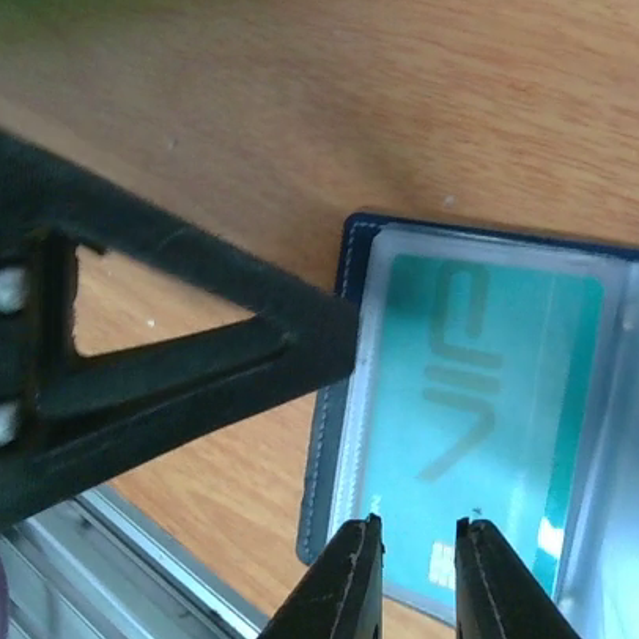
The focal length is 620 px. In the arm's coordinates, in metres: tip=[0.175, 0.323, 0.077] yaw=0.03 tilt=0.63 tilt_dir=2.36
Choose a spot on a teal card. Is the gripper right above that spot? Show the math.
Teal card: at (482, 386)
Where the gripper would land: (523, 475)
Gap right in the picture ≈ -0.010 m
Gap up in the picture ≈ 0.020 m
Picture right, in the arm's axes = (cos(yaw), sin(yaw)) = (cos(0.03), sin(0.03)) = (1.000, 0.030)
Picture up, in the arm's axes = (-sin(yaw), cos(yaw)) = (-0.030, 1.000)
Move = gap right × picture right + gap up × picture up = -0.010 × (1.000, 0.030) + 0.020 × (-0.030, 1.000) = (-0.011, 0.020) m
Goal = tip + move = (0.175, 0.323) + (-0.011, 0.020) = (0.164, 0.343) m
Distance to move = √((-0.011)² + 0.020²) = 0.023 m
Lined up (within 0.02 m)? 0.023 ≥ 0.02, so no
